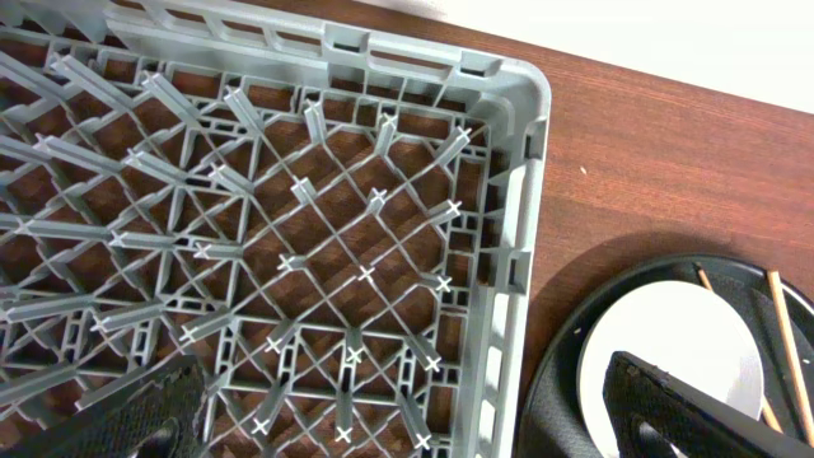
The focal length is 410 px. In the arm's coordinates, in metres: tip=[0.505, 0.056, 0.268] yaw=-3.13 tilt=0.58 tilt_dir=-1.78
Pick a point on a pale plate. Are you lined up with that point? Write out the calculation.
Pale plate: pixel (670, 323)
Where the gripper would land: (363, 300)
Error right in the image ≈ 0.294 m
Error up in the image ≈ -0.022 m
Image right, in the arm's axes = (cos(yaw), sin(yaw)) = (cos(-3.13), sin(-3.13)) = (-1.000, -0.012)
Image up, in the arm's axes = (-sin(yaw), cos(yaw)) = (0.012, -1.000)
Move = error right × image right + error up × image up = 0.294 × (-1.000, -0.012) + (-0.022) × (0.012, -1.000) = (-0.294, 0.018) m
New position = tip + move = (0.505, 0.056) + (-0.294, 0.018) = (0.211, 0.074) m
Length of the move = √((-0.294)² + 0.018²) = 0.295 m
Lined up (within 0.02 m)? 0.295 ≥ 0.02, so no
